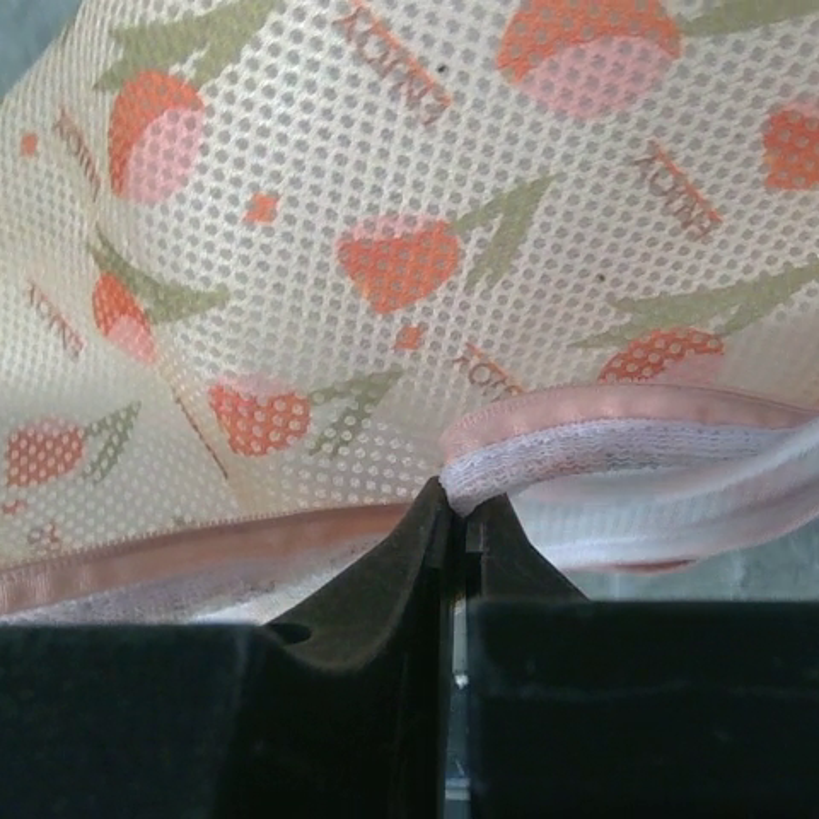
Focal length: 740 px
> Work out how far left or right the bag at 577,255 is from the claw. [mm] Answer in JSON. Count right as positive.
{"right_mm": 22}
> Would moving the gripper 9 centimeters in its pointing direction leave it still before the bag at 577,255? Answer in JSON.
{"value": false}
